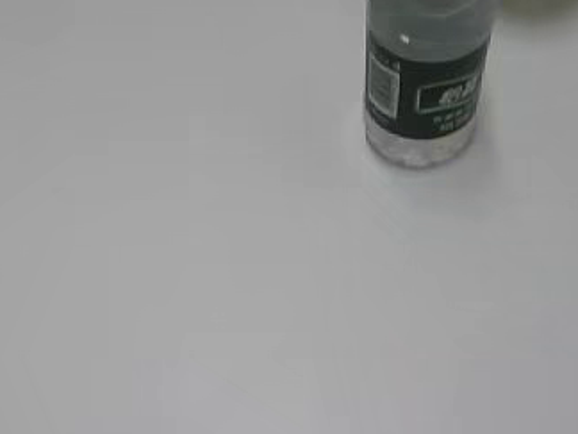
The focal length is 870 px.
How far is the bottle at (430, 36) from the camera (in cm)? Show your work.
Actual size ≈ 5.4 cm
Endpoints: (368, 26), (486, 46)
Size in pixels = sqrt((486 - 368)^2 + (46 - 26)^2) = 120 px
Distance = focal length * actual size / size in pixels = 870 * 5.4 / 120 = 39.1 cm
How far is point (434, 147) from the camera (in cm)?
44.7
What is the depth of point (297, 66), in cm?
50.2
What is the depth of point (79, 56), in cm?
51.3
